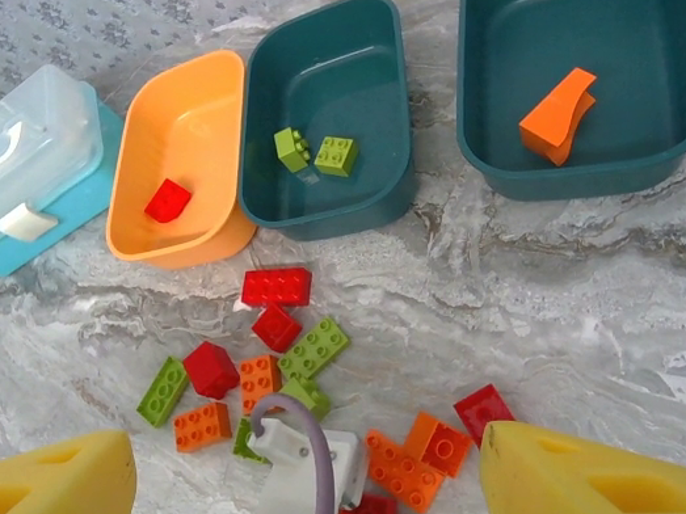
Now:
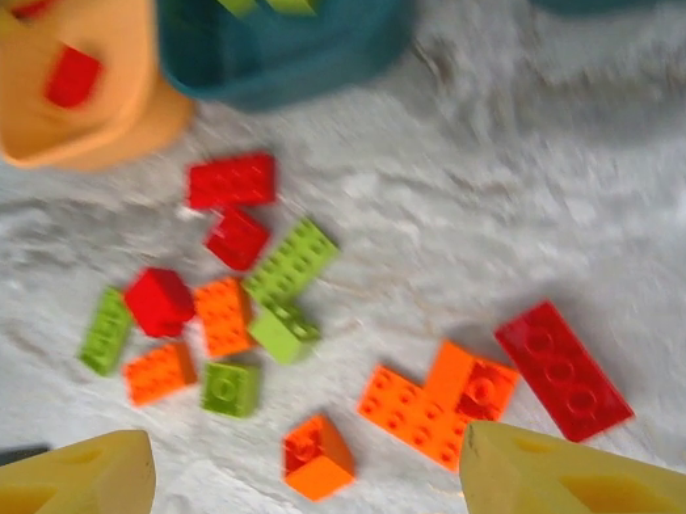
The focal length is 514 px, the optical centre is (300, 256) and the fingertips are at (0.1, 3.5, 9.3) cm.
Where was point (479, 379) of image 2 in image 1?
[443, 441]
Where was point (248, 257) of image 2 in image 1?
[283, 342]
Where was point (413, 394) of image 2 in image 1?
[395, 451]
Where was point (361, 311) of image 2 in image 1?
[362, 389]
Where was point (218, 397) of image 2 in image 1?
[246, 447]
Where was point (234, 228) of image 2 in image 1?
[275, 320]
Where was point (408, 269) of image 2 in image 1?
[399, 360]
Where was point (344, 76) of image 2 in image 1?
[366, 221]
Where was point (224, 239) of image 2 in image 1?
[268, 327]
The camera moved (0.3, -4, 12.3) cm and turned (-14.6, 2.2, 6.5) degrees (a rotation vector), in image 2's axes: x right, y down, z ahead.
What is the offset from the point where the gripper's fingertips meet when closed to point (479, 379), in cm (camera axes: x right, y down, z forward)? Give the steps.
Match in image 1: (443, 441)
Lens distortion: small
Without the rotation = (443, 441) rotated by (14.6, -2.2, -6.5) degrees = (427, 287)
Disparity in y = 287 - 379 = -92 px
Pixels from centre = 287 - 256 = 31 px
Depth = (focal length * move down - pixels from centre * move ahead) / disparity = (514 * (-4) - 31 * 12.3) / (-92) = (-2056 - 381.3) / (-92) = -2437.3 / (-92) = 26.5 cm
Right of the camera = (x - centre x) * depth / focal length = (479 - 300) * 26.5 / 514 = 9.2 cm
Down from the camera = (y - centre y) * depth / focal length = (379 - 256) * 26.5 / 514 = 6.3 cm
From the fingertips = (right, down, depth) - fingertips = (9.2, 6.3, 26.5) - (0.1, 3.5, 9.3) = (9.1, 2.8, 17.2) cm
Would the fingertips close on that exact spot? no
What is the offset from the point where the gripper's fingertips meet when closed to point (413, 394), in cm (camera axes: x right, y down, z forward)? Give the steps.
Match in image 1: (395, 451)
Lens distortion: small
Without the rotation = (395, 451) rotated by (14.6, -2.2, -6.5) degrees = (383, 301)
Disparity in y = 301 - 394 = -93 px
Pixels from centre = 301 - 256 = 45 px
Depth = (focal length * move down - pixels from centre * move ahead) / disparity = (514 * (-4) - 45 * 12.3) / (-93) = (-2056 - 553.5) / (-93) = -2609.5 / (-93) = 28.1 cm
Right of the camera = (x - centre x) * depth / focal length = (413 - 300) * 28.1 / 514 = 6.2 cm
Down from the camera = (y - centre y) * depth / focal length = (394 - 256) * 28.1 / 514 = 7.5 cm
From the fingertips = (right, down, depth) - fingertips = (6.2, 7.5, 28.1) - (0.1, 3.5, 9.3) = (6.1, 4.0, 18.8) cm
Would the fingertips close on that exact spot? no
